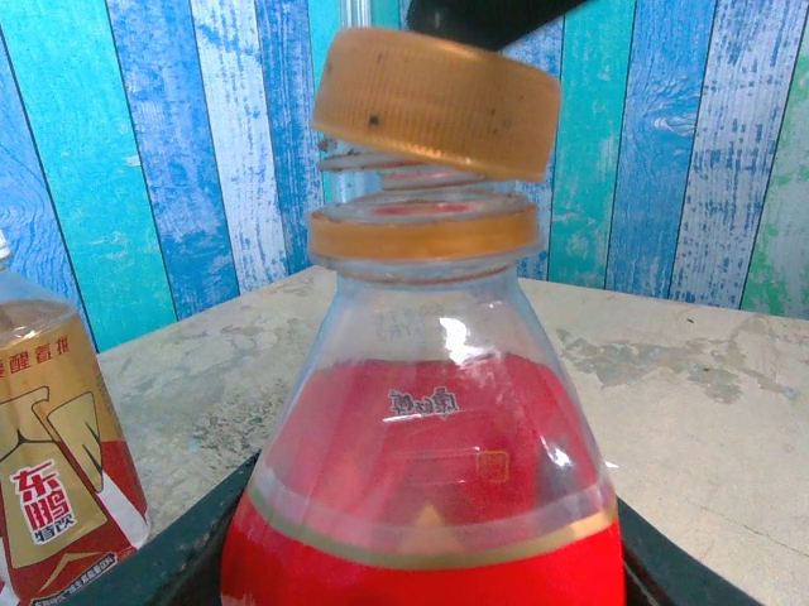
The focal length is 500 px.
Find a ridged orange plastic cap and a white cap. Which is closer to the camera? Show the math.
Ridged orange plastic cap: pixel (406, 94), depth ~ 6.5 cm
White cap: pixel (4, 243), depth ~ 20.5 cm
Depths: 6.5 < 20.5
Answer: ridged orange plastic cap
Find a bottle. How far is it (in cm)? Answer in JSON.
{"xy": [71, 493], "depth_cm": 22.2}
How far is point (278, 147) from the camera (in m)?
0.680
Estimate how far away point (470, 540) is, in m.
0.061
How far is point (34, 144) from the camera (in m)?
0.437
